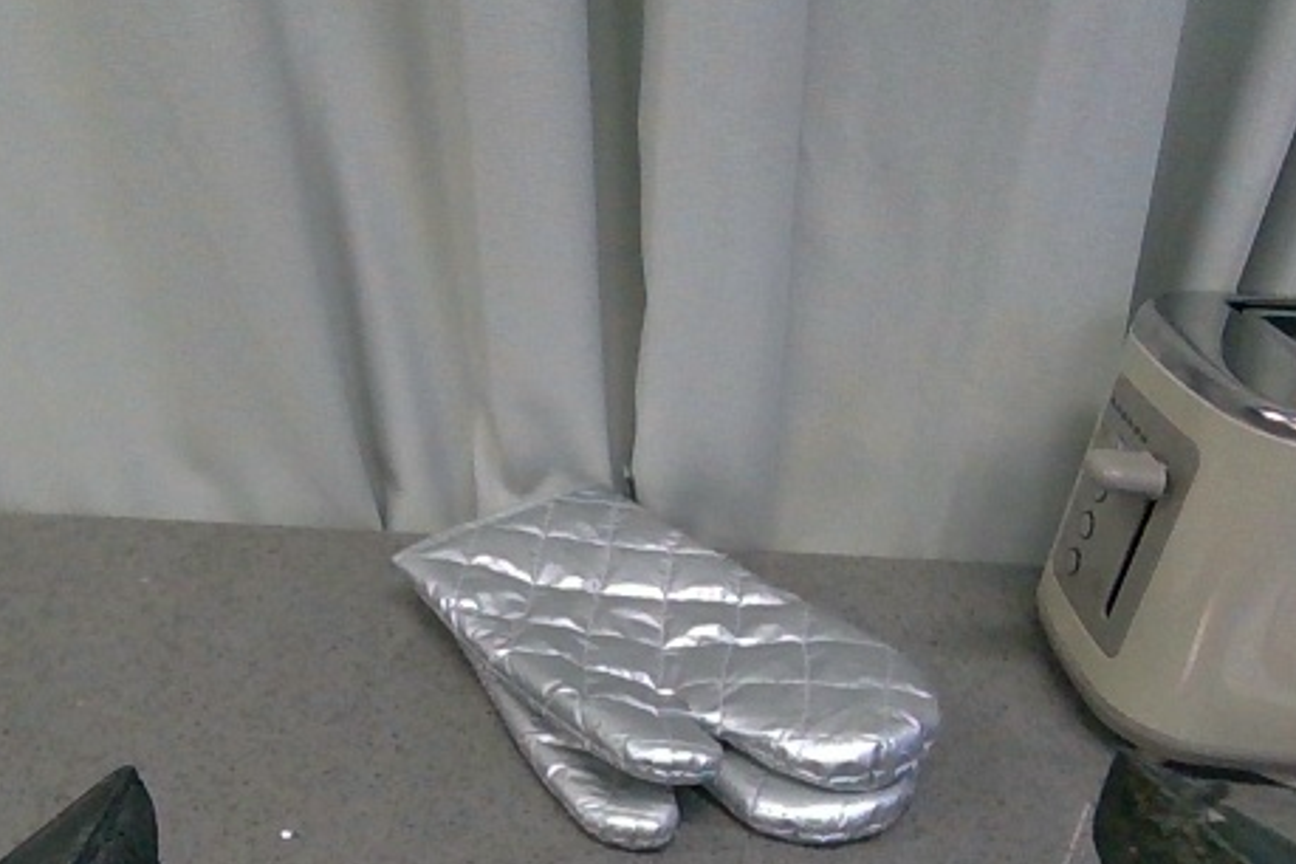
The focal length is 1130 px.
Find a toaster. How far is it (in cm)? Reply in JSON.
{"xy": [1226, 577], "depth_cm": 47.8}
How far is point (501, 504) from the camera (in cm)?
68.9
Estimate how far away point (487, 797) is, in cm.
51.1
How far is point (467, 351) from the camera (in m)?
0.65
